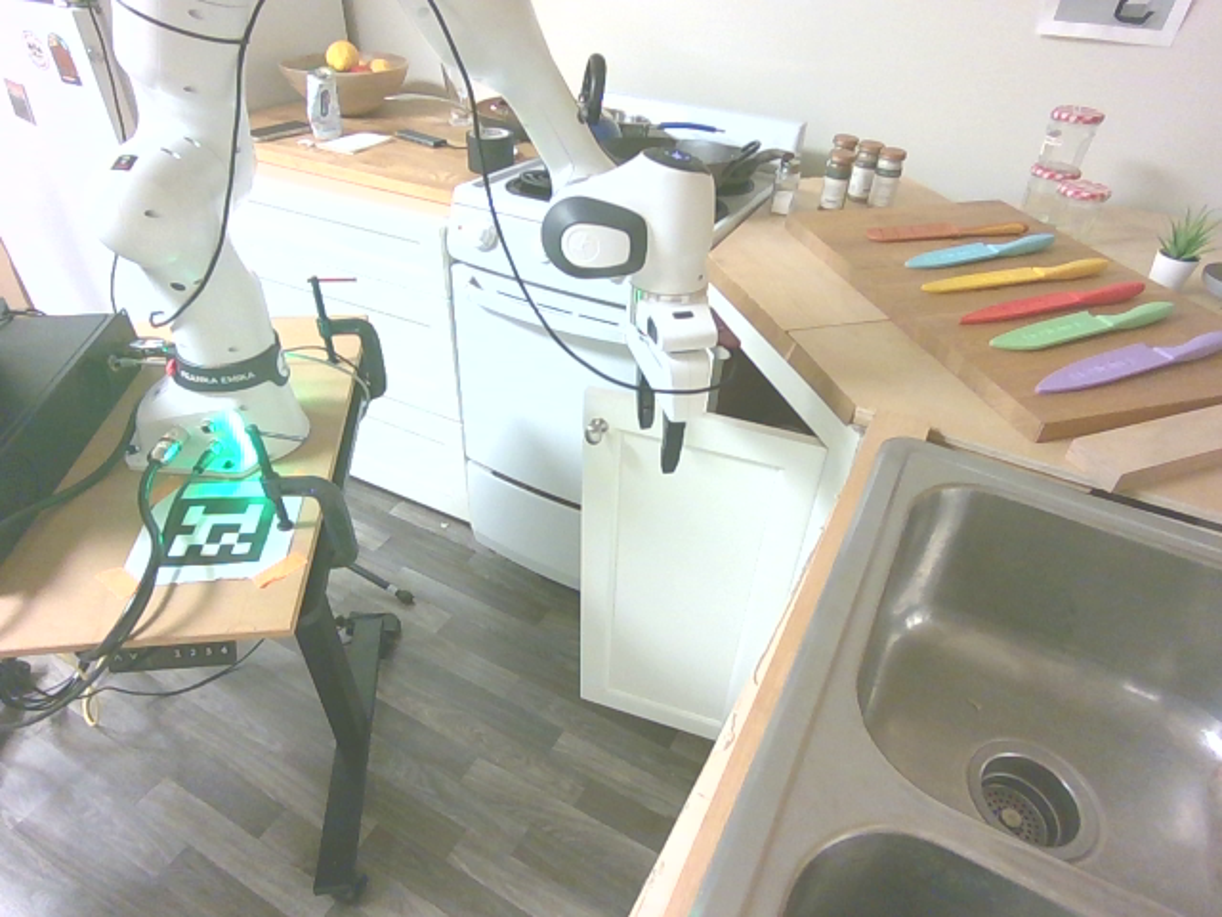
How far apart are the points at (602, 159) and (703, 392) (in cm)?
28.2
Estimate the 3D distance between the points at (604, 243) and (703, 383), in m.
0.175
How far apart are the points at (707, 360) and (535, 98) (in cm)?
32.5
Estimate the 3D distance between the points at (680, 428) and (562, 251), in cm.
24.2
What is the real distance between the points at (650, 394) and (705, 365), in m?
0.172
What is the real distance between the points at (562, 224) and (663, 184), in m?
0.106
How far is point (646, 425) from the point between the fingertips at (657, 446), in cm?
4.1
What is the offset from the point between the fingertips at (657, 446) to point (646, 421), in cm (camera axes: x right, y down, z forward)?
-1.3, -3.2, 2.4
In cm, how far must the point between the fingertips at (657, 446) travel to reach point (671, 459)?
5.0
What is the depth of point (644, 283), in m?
0.789
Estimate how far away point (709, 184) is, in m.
0.738
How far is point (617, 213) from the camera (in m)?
0.734
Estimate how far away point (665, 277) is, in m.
0.777
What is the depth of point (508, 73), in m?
0.726
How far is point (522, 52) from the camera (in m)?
0.698
